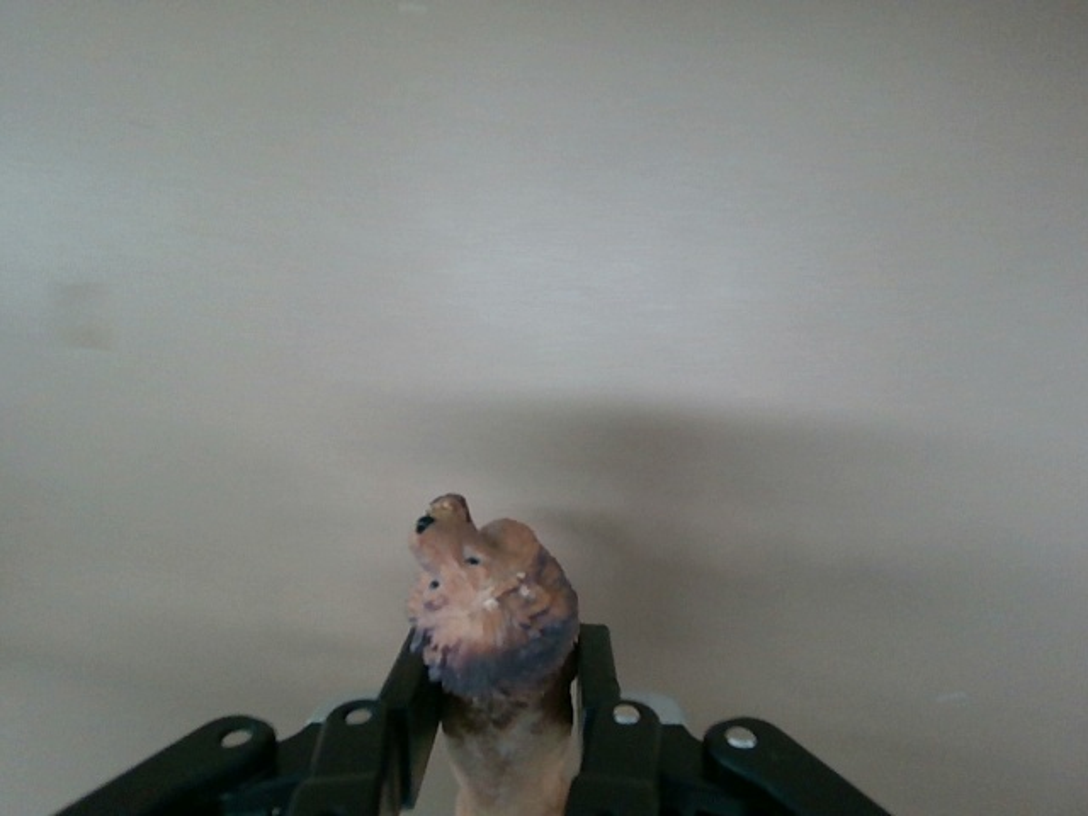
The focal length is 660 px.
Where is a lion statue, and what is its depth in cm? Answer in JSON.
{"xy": [490, 612], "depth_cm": 11.8}
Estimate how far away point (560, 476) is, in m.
0.274
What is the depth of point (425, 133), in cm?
26.4
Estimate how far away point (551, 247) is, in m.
0.263
